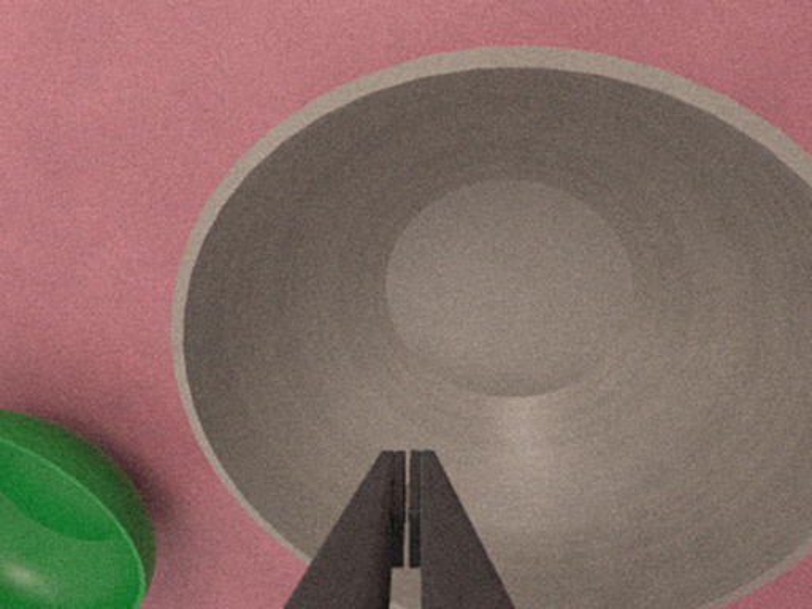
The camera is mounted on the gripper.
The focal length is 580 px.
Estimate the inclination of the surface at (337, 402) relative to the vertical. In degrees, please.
38
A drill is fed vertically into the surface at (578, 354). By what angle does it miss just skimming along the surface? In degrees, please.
90
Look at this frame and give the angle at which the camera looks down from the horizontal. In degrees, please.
60
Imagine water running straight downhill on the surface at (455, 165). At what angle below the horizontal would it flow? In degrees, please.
39
